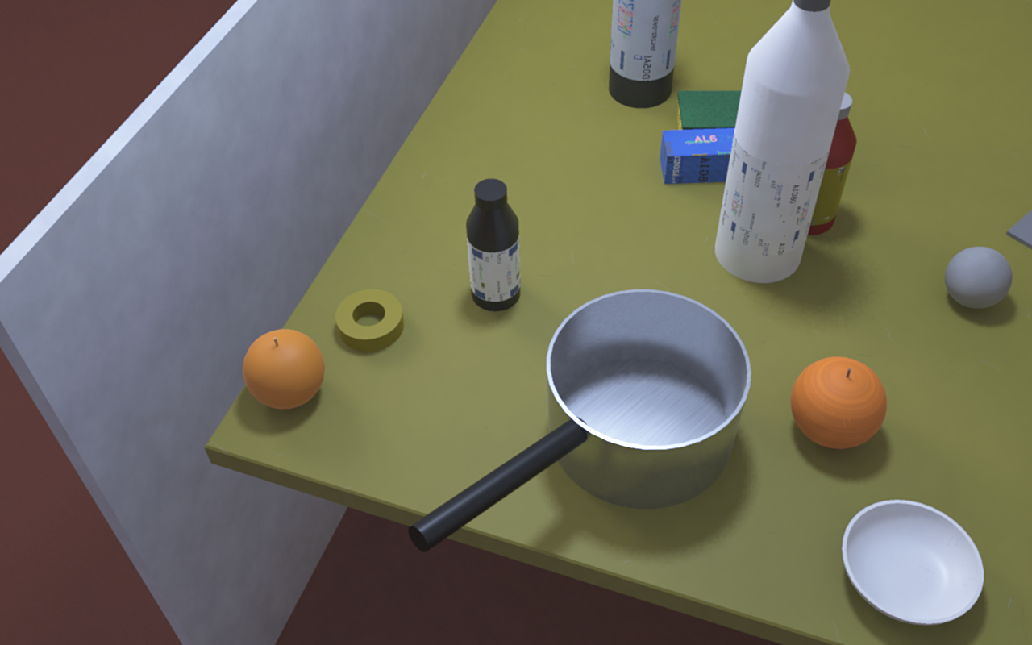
I'd like the distance from the camera to pixel [874, 192]. Answer in cm. 116.1 centimeters.
What's the depth to the ball near [978, 277]? Answer in cm. 100.8 centimeters.
Find the depth of the bowl near [912, 562]. Answer in cm. 86.8 centimeters.
Please report the distance between the lens and the bottle near [493, 247]. Answer in cm. 99.2 centimeters.
